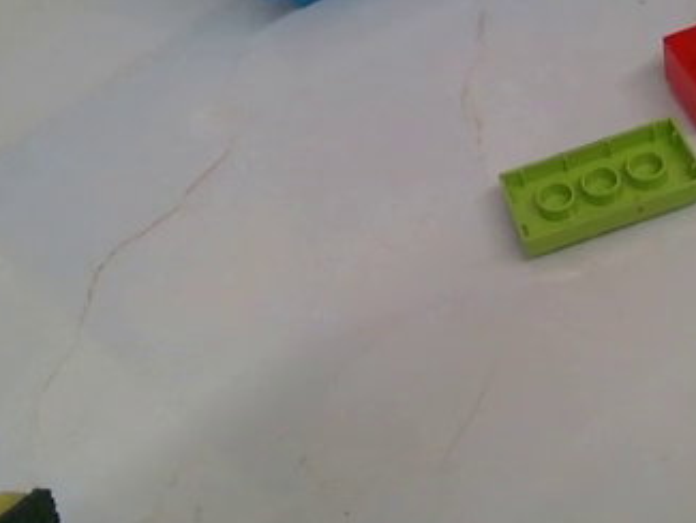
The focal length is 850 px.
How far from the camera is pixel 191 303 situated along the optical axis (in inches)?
12.46

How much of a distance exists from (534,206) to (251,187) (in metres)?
0.119

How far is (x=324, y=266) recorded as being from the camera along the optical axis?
0.305 metres

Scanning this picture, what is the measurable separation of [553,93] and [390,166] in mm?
69

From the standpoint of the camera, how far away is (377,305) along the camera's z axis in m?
0.287

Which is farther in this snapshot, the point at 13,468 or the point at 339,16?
the point at 339,16

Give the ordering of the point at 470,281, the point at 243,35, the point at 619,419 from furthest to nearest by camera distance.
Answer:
the point at 243,35
the point at 470,281
the point at 619,419

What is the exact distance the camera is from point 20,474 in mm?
297

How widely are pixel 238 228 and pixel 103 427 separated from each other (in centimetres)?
8.6

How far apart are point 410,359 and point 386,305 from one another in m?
0.024

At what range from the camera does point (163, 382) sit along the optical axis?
0.979ft

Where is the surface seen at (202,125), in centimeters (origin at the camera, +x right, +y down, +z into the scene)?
(-6.2, -6.0, 37.6)

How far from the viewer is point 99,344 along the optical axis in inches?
12.56

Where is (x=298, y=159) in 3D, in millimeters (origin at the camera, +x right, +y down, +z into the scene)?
(-19, -41, 343)

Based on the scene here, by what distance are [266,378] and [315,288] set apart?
3.6cm

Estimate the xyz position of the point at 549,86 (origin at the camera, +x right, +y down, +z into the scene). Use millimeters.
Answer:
(79, -69, 321)

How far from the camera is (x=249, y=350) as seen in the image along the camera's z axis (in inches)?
11.60

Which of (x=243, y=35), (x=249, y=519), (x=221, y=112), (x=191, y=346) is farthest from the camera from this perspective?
(x=243, y=35)

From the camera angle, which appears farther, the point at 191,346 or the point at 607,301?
the point at 191,346

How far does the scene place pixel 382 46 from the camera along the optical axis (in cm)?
36.8

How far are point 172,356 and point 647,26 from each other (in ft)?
0.725

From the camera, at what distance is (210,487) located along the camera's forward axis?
0.269m

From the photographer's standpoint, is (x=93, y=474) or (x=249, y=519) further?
(x=93, y=474)
